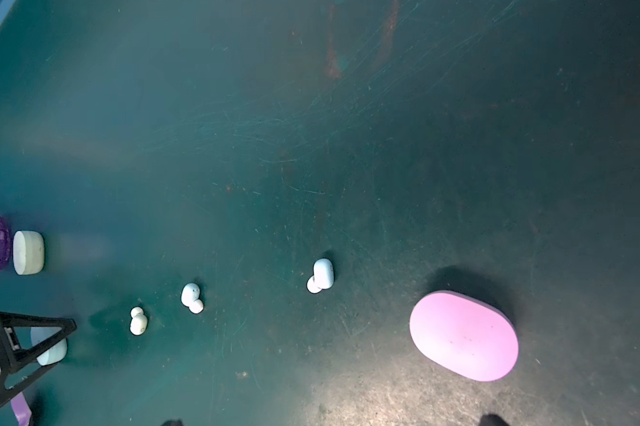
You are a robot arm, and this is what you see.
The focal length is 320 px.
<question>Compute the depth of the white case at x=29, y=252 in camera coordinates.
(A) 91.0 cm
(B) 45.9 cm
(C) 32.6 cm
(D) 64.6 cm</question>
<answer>(B)</answer>
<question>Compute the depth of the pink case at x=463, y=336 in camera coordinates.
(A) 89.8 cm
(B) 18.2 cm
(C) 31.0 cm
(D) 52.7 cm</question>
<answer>(B)</answer>
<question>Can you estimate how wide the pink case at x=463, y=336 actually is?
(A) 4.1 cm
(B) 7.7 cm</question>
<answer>(A)</answer>
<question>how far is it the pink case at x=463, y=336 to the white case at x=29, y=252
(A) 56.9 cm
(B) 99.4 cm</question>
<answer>(A)</answer>
